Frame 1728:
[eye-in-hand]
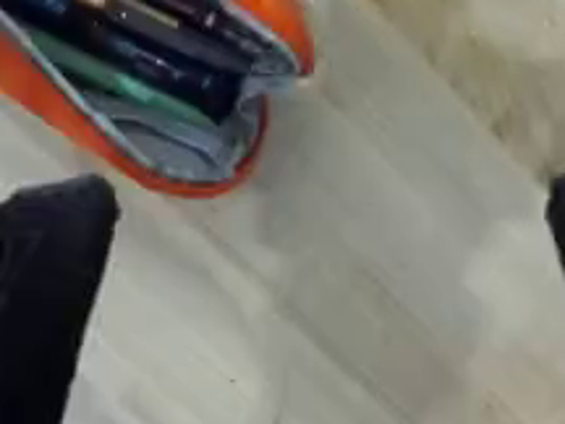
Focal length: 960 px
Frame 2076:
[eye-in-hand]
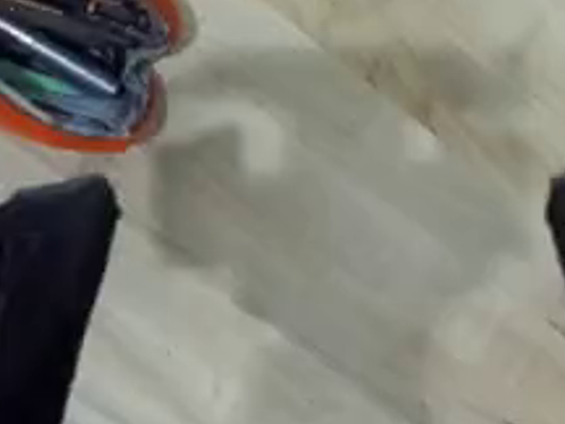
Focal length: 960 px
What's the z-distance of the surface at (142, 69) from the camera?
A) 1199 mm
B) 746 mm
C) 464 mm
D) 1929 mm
C) 464 mm
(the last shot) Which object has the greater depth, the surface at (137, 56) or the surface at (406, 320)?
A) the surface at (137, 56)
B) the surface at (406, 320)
B) the surface at (406, 320)
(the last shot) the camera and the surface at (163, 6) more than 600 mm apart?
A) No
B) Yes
A) No
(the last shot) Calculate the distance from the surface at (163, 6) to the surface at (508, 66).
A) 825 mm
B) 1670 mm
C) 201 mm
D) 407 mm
C) 201 mm
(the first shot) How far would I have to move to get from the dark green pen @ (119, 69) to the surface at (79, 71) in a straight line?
16 mm
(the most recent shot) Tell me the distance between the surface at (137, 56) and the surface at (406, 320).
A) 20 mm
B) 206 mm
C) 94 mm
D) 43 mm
B) 206 mm
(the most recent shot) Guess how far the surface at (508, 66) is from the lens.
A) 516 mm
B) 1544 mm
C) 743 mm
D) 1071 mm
A) 516 mm
